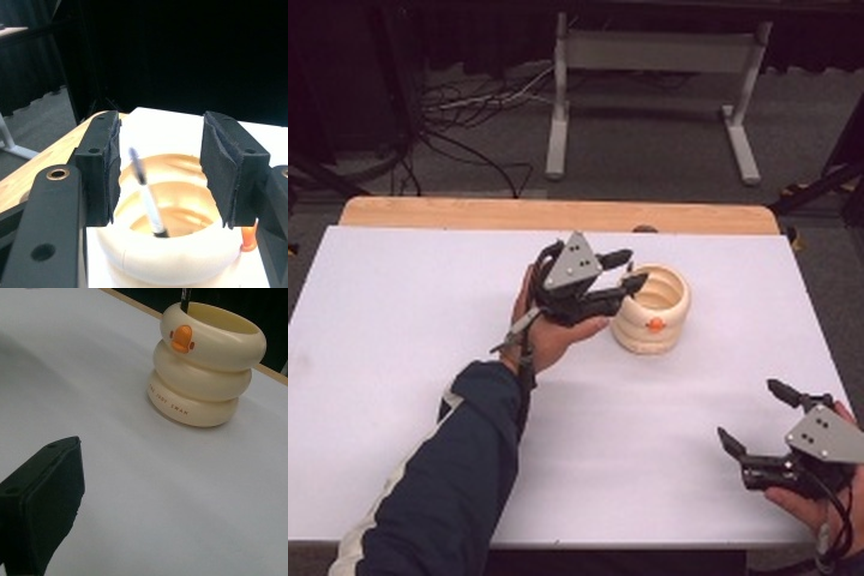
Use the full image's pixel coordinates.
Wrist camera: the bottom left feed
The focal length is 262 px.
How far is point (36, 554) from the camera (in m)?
0.062
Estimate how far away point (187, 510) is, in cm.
19.2
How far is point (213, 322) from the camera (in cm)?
27.9
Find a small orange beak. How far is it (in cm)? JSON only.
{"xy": [181, 338], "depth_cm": 21.6}
